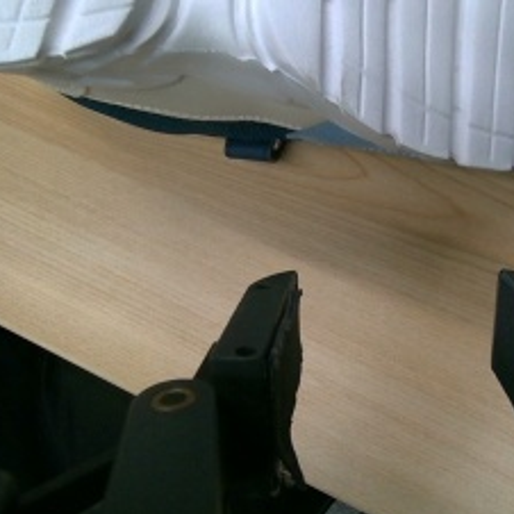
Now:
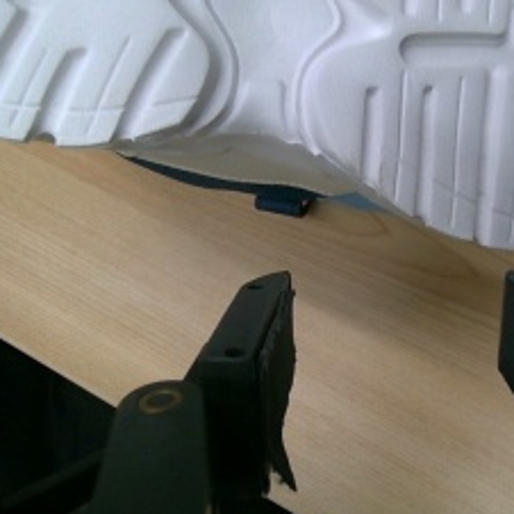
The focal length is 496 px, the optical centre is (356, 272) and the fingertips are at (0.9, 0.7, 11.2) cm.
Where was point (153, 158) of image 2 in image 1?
[104, 97]
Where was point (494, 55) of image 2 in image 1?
out of view
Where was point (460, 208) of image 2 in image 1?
[433, 123]
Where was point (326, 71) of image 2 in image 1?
out of view
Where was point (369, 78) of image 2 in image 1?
out of view
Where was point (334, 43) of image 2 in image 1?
out of view
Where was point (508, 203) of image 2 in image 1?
[486, 118]
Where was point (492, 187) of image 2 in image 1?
[467, 101]
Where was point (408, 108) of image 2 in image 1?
[370, 12]
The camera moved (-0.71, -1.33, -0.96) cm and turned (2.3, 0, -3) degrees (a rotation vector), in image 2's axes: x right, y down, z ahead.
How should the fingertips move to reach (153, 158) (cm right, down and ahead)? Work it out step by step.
Same point in image 1: (104, 97)
Lens distortion: small
Corrected for the turn = (104, 97) rotated by (-2.3, 0, 3) degrees = (116, 106)
Disparity in y = 106 − 158 = -52 px
Pixels from centre = 106 − 272 = -166 px
Depth = (focal length × move down − pixels from centre × move ahead) ÷ disparity = (496 × (-1.33) − (-166) × (-0.96)) ÷ (-52) = (-659.68 − 159.36) ÷ (-52) = -819.04 ÷ (-52) = 15.8 cm
Right of the camera = (x − centre x) × depth ÷ focal length = (153 − 356) × 15.8 ÷ 496 = -6.5 cm
Down from the camera = (y − centre y) × depth ÷ focal length = (158 − 272) × 15.8 ÷ 496 = -3.6 cm
Offset = (right, down, depth) − fingertips = (-6.5, -3.6, 15.8) − (0.9, 0.7, 11.2) = (-7.4, -4.3, 4.6) cm
Between the fingers? no
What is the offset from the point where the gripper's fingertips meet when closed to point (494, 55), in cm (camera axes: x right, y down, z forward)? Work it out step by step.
Same point in image 1: out of view, so can't triangulate
Depth ≈ 13.5 cm
Right of the camera = (x − centre x) × depth ÷ focal length = (494 − 356) × 13.5 ÷ 496 = 3.8 cm
Down from the camera = (y − centre y) × depth ÷ focal length = (55 − 272) × 13.5 ÷ 496 = -5.9 cm
Offset = (right, down, depth) − fingertips = (3.8, -5.9, 13.5) − (0.9, 0.7, 11.2) = (2.9, -6.6, 2.3) cm
Between the fingers? no
